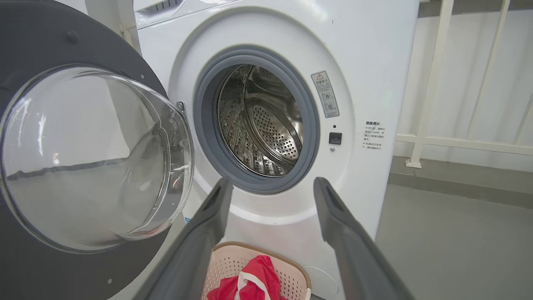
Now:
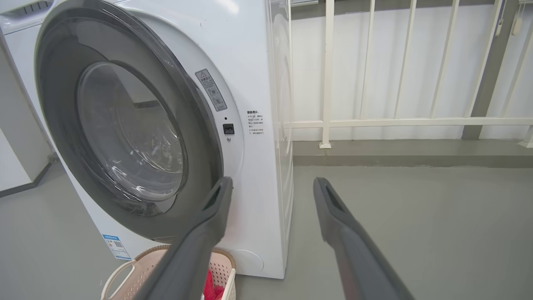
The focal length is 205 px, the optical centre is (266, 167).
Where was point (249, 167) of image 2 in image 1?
[351, 184]
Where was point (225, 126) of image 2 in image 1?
[331, 134]
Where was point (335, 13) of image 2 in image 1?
[452, 13]
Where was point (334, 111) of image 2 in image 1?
[430, 126]
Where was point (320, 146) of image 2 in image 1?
[407, 163]
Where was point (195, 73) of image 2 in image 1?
[311, 75]
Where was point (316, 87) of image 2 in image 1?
[412, 96]
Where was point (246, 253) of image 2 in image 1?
[321, 273]
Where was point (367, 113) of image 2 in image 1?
[475, 132]
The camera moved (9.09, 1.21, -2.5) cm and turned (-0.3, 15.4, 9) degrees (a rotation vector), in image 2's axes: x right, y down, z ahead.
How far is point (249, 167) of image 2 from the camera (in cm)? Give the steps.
In image 1: (351, 184)
Lens distortion: small
Without the rotation = (351, 184) rotated by (0.3, -15.4, -9) degrees = (293, 173)
Disparity in x = 293 - 249 = 44 px
Pixels from centre = 293 - 266 = 27 px
Depth = (focal length * move right - pixels from centre * move ahead) / disparity = (205 * 9.09 - 27 * (-2.5)) / 44 = (1863.45 - (-67.5)) / 44 = 1930.95 / 44 = 43.9 cm
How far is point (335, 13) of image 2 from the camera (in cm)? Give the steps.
In image 1: (452, 13)
Lens distortion: too large to triangulate
Estimated depth ≈ 106.8 cm
